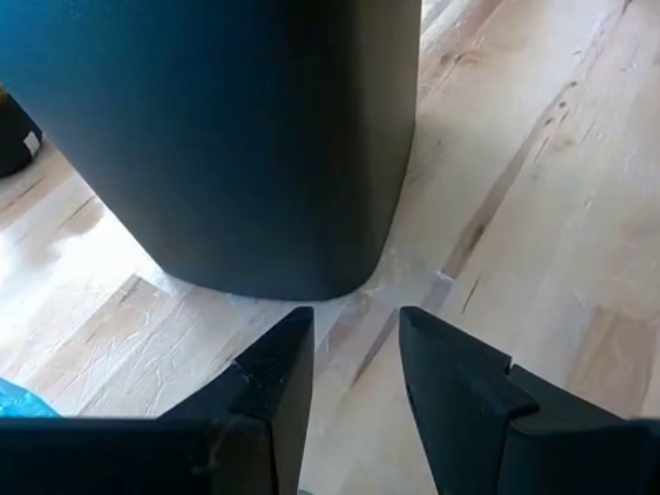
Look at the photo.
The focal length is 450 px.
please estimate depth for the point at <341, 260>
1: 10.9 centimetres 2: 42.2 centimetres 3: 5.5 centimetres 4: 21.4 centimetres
4

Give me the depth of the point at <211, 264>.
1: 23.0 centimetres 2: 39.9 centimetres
1

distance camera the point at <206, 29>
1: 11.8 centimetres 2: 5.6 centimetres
1

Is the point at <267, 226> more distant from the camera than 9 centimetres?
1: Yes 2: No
1

